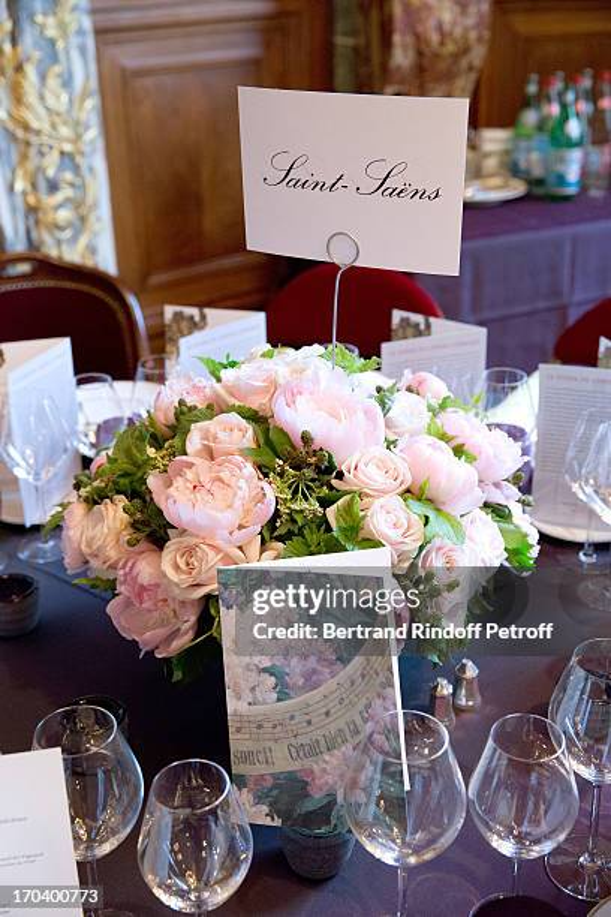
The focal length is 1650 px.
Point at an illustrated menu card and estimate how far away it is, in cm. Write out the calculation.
Pixel: (303, 681)
Endpoints: (288, 821), (312, 558)
Span in pixels = √((312 - 288)² + (821 - 558)²) = 264 px
True span ≈ 21.3 cm
Depth = focal length × true span / span in pixels = 1650 × 21.3 / 264 = 133.1 cm
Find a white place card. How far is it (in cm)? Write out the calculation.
Pixel: (354, 174)
Endpoints: (243, 153), (461, 198)
Span in pixels = √((461 - 243)² + (198 - 153)²) = 223 px
True span ≈ 20.8 cm
Depth = focal length × true span / span in pixels = 1650 × 20.8 / 223 = 153.9 cm
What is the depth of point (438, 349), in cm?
197.3
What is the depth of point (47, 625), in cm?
171.5
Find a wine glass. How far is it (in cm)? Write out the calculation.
Pixel: (523, 791)
Endpoints: (517, 902), (529, 713)
Span in pixels = √((529 - 517)² + (902 - 713)²) = 189 px
True span ≈ 14.7 cm
Depth = focal length × true span / span in pixels = 1650 × 14.7 / 189 = 128.3 cm
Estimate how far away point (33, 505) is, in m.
1.920
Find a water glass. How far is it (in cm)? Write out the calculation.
Pixel: (193, 838)
Endpoints: (192, 760), (195, 913)
Span in pixels = √((195 - 192)² + (913 - 760)²) = 153 px
True span ≈ 11.5 cm
Depth = focal length × true span / span in pixels = 1650 × 11.5 / 153 = 124.0 cm
